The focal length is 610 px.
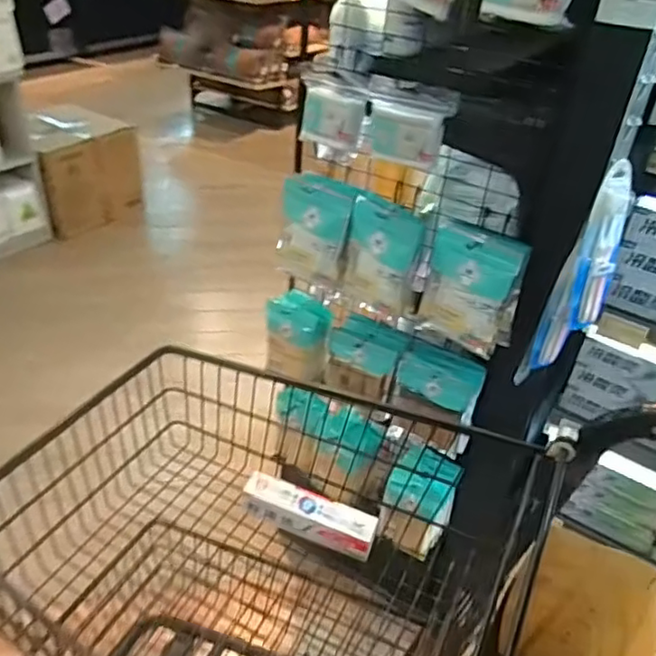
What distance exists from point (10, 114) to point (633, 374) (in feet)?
8.419

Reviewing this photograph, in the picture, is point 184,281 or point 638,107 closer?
point 638,107

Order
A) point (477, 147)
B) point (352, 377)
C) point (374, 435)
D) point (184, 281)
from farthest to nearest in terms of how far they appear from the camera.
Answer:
point (184, 281), point (374, 435), point (352, 377), point (477, 147)

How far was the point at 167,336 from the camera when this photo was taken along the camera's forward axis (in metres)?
2.815

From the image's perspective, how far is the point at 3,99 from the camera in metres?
2.455

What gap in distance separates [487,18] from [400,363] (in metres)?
0.528

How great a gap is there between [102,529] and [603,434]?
2.067 ft

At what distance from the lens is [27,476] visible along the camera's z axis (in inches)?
27.29

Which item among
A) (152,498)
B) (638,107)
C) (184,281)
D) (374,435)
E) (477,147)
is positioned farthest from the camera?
(184,281)

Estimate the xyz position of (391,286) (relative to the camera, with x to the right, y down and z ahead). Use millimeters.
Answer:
(98, -64, 951)

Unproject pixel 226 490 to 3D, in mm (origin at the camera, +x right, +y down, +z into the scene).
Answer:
(-147, 234, 886)

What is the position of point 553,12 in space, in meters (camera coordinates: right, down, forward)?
(0.244, -0.342, 0.666)

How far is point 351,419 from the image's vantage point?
133.2 centimetres

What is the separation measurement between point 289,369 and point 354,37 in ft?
1.934

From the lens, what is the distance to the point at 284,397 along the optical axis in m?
1.364

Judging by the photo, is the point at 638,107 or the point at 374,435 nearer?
the point at 638,107

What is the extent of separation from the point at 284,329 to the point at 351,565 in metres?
0.455

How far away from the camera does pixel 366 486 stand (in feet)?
4.659

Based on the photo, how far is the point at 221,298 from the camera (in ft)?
9.308

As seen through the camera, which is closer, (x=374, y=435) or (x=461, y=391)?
(x=461, y=391)

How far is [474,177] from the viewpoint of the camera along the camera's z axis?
916 mm

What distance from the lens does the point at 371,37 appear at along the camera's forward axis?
926 millimetres

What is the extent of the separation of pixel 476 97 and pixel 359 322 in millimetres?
446
